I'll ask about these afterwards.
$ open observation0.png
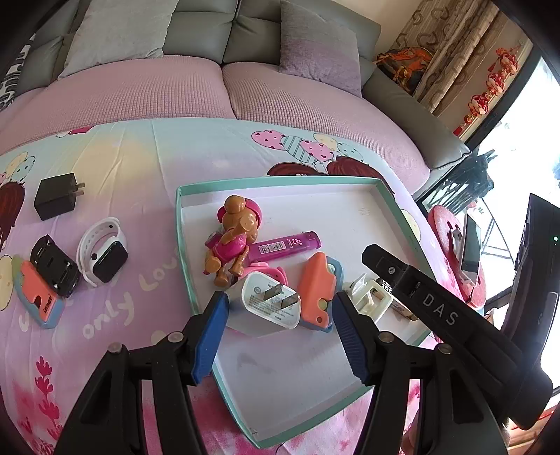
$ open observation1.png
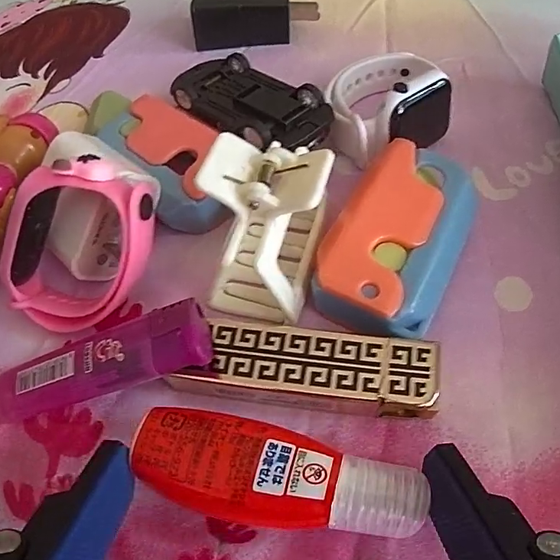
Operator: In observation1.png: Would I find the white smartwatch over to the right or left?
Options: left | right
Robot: right
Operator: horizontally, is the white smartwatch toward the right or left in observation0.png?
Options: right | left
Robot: left
